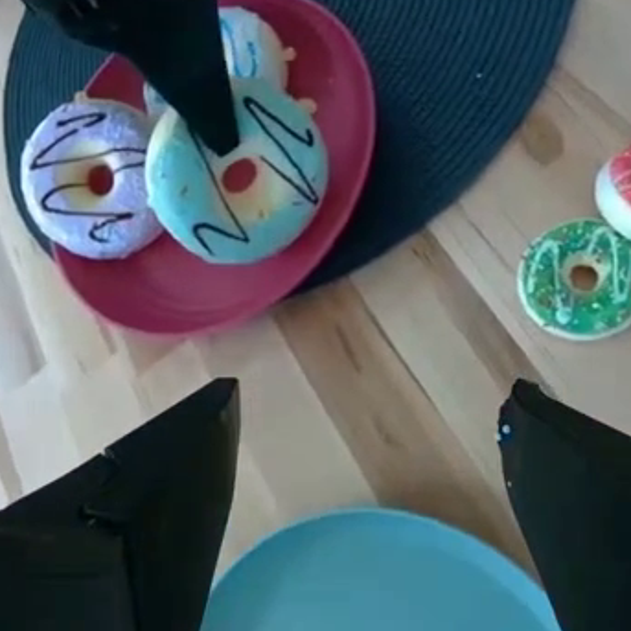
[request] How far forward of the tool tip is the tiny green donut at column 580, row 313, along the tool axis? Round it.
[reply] 5 in
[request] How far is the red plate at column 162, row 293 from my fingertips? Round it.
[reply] 9 in
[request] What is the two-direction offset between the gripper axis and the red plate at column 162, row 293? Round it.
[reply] Left 4 in / down 2 in
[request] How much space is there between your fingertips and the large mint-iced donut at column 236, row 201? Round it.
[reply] 7 in
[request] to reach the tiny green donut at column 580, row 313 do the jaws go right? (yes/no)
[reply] Yes
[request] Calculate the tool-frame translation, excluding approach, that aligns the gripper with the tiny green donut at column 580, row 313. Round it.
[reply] Right 4 in / down 1 in
